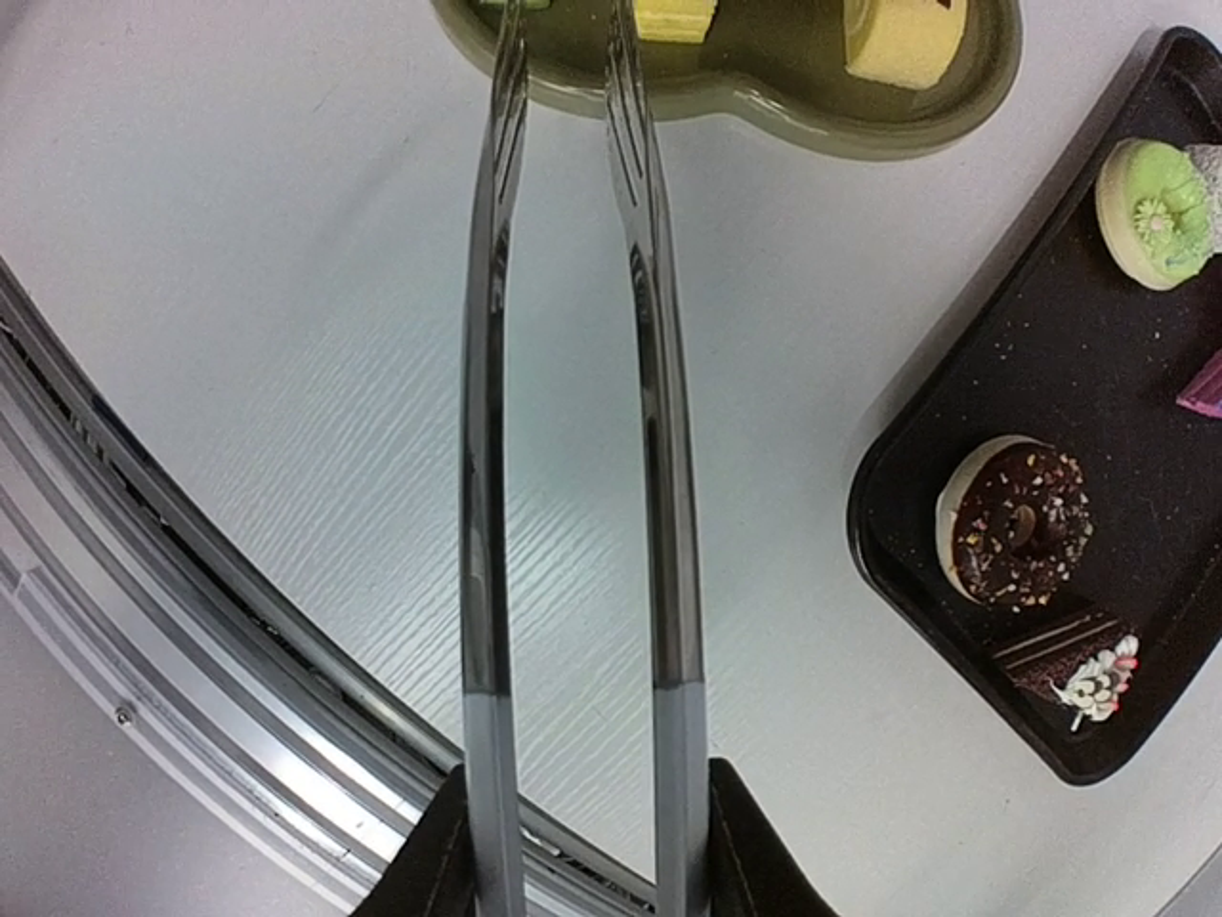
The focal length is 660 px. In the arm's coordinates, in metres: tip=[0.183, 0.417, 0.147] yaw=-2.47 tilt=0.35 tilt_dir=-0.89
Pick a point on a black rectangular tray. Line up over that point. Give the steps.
Black rectangular tray: at (1075, 358)
Going straight down, the gripper lands at: (595, 555)
Error right in the image ≈ 0.210 m
Error up in the image ≈ 0.077 m
Image right, in the arm's axes = (cos(yaw), sin(yaw)) = (cos(-2.47), sin(-2.47)) = (-0.783, -0.622)
Image up, in the arm's axes = (-sin(yaw), cos(yaw)) = (0.622, -0.783)
Move = error right × image right + error up × image up = 0.210 × (-0.783, -0.622) + 0.077 × (0.622, -0.783) = (-0.117, -0.191) m
New position = tip + move = (0.183, 0.417) + (-0.117, -0.191) = (0.066, 0.226) m
Length of the move = √((-0.117)² + (-0.191)²) = 0.224 m
Lined up to begin with (within 0.02 m)? 0.224 ≥ 0.02, so no
